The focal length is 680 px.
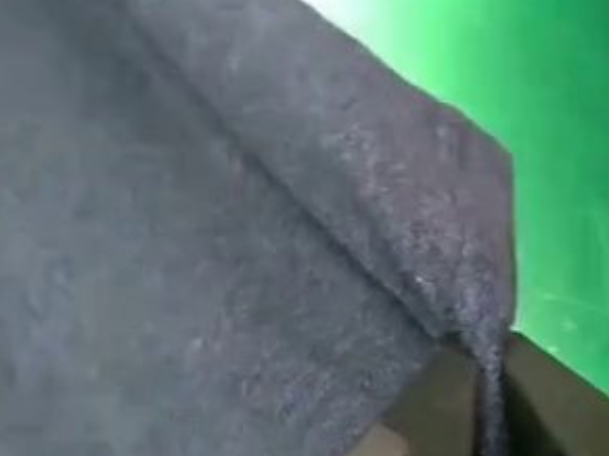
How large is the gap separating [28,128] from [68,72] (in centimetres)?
1.8

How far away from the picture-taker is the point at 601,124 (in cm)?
20.6

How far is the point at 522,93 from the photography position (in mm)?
209

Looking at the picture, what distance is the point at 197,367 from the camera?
16.4 centimetres

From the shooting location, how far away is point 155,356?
0.167m

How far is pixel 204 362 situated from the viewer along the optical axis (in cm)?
16.3

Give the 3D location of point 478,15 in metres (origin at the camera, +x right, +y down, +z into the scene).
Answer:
(0.057, -0.069, 0.217)

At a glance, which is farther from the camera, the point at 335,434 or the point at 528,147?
the point at 528,147

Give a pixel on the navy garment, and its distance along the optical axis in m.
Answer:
(478,329), 0.099 m

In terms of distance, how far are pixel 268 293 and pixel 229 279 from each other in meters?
0.011

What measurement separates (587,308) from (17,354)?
152mm

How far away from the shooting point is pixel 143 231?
0.175 metres

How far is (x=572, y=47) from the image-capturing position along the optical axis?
0.700 ft

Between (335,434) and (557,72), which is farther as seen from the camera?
(557,72)

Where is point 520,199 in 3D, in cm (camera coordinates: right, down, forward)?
(6.5, -0.9, 20.0)

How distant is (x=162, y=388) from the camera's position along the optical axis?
165 mm
